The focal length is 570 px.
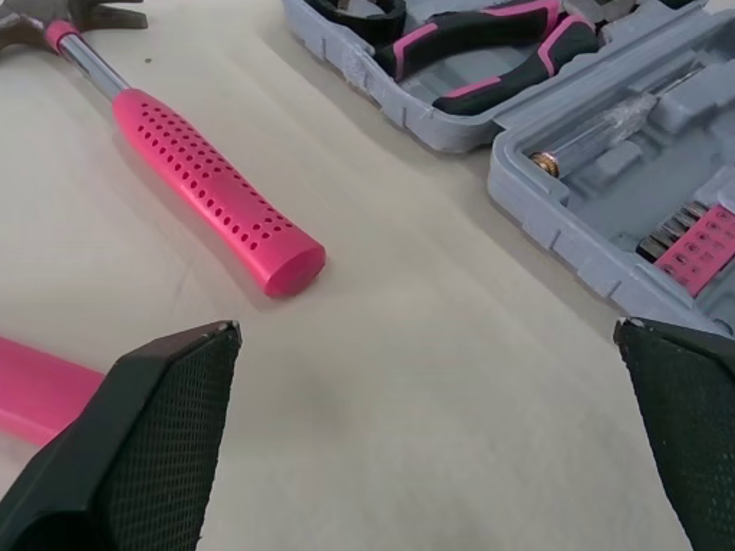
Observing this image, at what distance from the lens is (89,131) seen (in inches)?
8.46

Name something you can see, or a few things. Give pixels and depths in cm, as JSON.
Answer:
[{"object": "hammer", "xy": [203, 185], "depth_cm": 18.7}, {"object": "pliers", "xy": [487, 42], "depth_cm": 25.7}, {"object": "open tool case", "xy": [574, 256], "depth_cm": 18.5}]

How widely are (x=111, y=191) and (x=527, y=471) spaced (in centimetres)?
16.4

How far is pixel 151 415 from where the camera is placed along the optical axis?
0.07 meters

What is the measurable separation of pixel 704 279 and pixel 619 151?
66 mm

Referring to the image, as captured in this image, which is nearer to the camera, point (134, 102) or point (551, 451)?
point (551, 451)

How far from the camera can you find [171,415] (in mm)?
73

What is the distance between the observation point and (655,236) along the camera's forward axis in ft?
0.63

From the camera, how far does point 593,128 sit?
0.22 metres

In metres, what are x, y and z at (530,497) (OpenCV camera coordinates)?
(0.044, 0.060, 0.148)

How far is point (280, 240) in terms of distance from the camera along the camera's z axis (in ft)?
0.57

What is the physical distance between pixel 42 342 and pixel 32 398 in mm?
34

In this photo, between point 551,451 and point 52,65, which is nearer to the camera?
point 551,451

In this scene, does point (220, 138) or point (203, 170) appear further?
point (220, 138)

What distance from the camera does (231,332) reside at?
9.8 centimetres

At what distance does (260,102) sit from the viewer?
23.3 cm

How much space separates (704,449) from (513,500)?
83mm

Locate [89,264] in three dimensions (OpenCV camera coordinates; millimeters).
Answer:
(-88, -3, 180)
